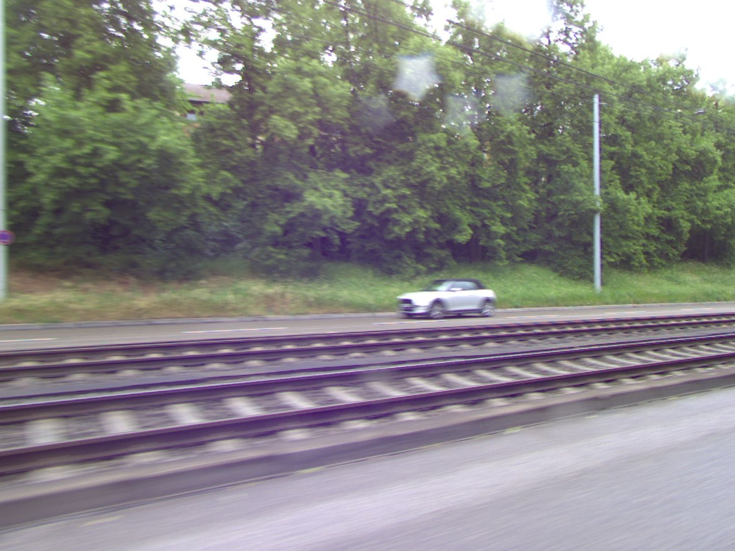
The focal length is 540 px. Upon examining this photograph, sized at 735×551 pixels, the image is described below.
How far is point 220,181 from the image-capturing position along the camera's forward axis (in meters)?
20.0

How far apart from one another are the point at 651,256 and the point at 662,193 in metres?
4.91

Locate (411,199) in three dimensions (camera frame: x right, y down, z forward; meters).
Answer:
(2.00, -3.36, 24.75)

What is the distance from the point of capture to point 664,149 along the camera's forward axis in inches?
1486

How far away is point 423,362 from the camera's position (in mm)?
7891

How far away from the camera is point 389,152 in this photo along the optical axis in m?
26.0

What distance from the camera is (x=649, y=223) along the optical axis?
38.9 meters

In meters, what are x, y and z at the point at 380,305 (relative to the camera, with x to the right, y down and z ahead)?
(0.51, 1.15, 21.49)

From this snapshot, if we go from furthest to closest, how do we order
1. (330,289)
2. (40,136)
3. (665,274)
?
(665,274), (330,289), (40,136)

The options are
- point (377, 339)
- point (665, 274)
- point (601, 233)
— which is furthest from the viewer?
point (665, 274)

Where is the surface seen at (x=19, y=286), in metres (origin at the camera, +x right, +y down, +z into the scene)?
(-11.02, 0.33, 16.37)

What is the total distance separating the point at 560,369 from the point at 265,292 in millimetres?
14067

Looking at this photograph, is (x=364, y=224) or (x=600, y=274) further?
(x=600, y=274)

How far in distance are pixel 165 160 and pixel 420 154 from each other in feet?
39.0

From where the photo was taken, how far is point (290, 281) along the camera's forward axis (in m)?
20.9

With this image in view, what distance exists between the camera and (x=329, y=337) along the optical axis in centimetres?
1141

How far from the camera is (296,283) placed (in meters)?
21.0

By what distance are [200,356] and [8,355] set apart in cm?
305

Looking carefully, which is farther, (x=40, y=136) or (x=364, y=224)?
(x=364, y=224)

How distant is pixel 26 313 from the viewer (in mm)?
14848

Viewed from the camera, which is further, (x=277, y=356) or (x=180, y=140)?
(x=180, y=140)

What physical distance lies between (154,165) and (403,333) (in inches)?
441

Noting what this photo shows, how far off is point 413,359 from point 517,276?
21.9 metres
